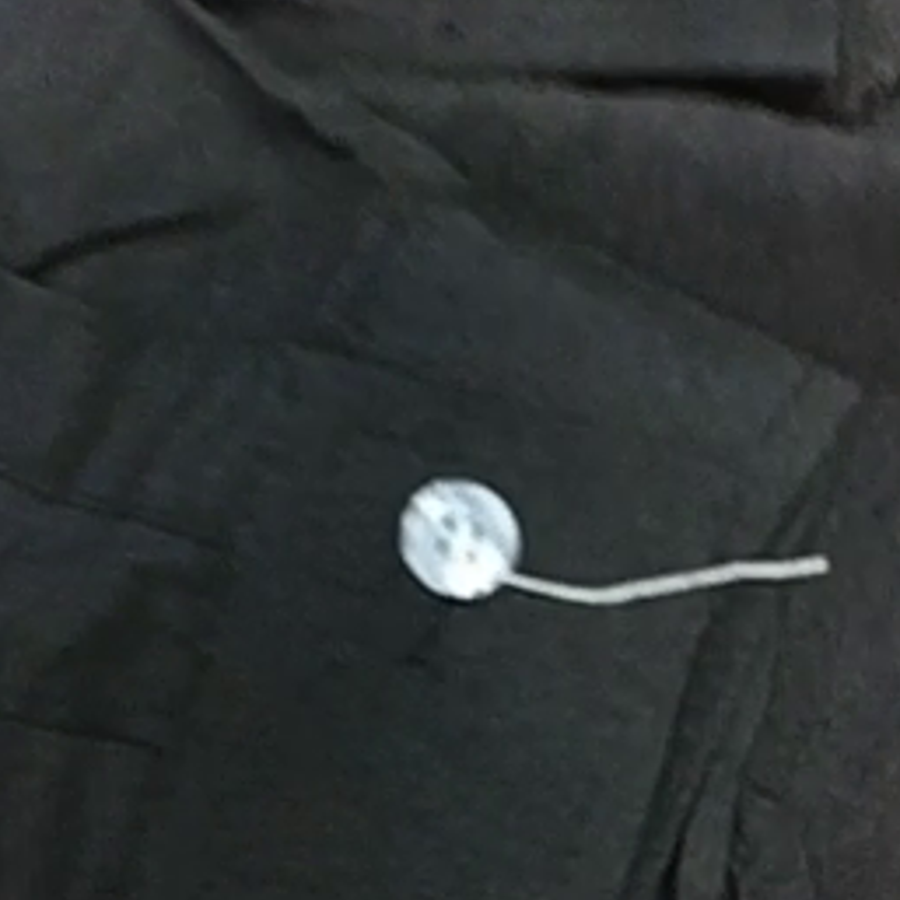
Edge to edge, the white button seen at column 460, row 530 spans 0.013 m.
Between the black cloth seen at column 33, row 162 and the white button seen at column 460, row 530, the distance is 0.084 m.
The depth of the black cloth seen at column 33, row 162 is 0.142 m.
